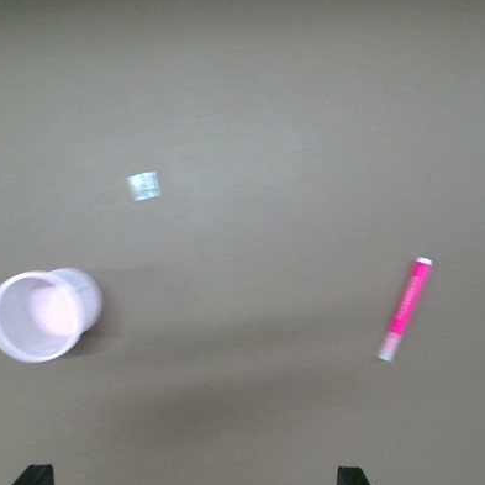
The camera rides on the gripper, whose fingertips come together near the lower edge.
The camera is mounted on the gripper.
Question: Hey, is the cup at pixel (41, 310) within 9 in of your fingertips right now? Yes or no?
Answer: no

